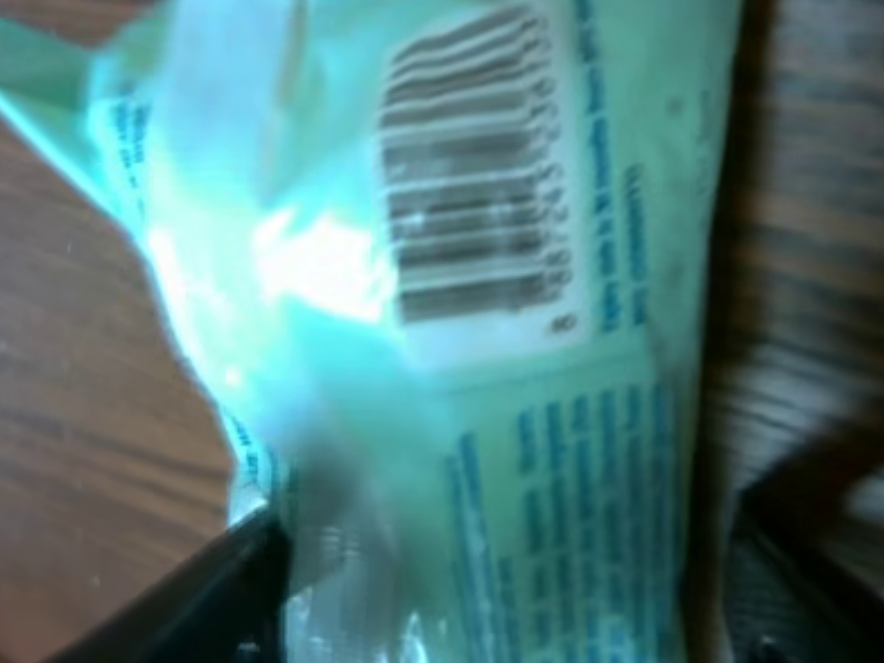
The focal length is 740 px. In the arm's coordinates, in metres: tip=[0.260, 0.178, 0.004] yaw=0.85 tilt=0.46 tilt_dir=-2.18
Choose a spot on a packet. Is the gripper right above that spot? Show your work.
Packet: at (498, 550)
Going straight down, the gripper lands at: (507, 547)
Gap right in the picture ≈ 0.005 m
Gap up in the picture ≈ 0.012 m
Picture right, in the arm's axes = (cos(yaw), sin(yaw)) = (cos(0.85), sin(0.85)) = (0.660, 0.751)
Picture up, in the arm's axes = (-sin(yaw), cos(yaw)) = (-0.751, 0.660)
Move = gap right × picture right + gap up × picture up = 0.005 × (0.660, 0.751) + 0.012 × (-0.751, 0.660) = (-0.006, 0.012) m
Target = tip + move = (0.260, 0.178) + (-0.006, 0.012) = (0.254, 0.190) m
Length of the move = √((-0.006)² + 0.012²) = 0.013 m
Lined up (within 0.02 m)? 0.013 < 0.02, so yes
